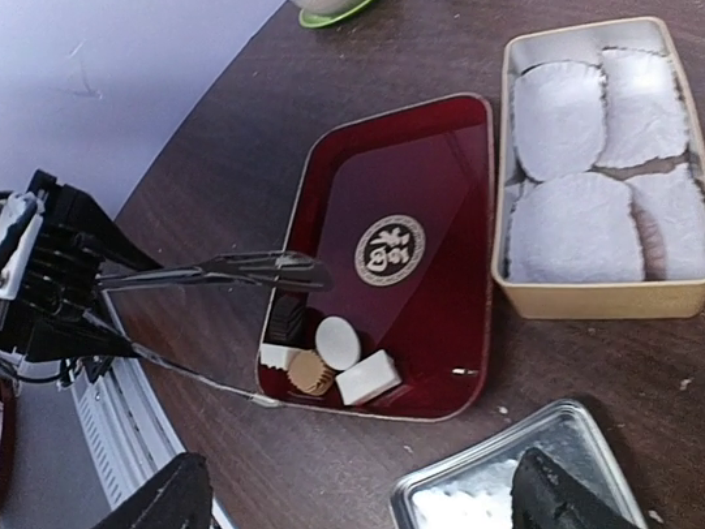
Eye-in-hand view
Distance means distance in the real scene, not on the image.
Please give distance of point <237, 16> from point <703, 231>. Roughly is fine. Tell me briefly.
Around 745 millimetres, point to point.
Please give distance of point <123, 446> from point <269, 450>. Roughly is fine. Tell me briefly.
Around 199 millimetres, point to point.
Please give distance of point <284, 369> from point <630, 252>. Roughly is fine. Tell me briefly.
Around 227 millimetres, point to point.
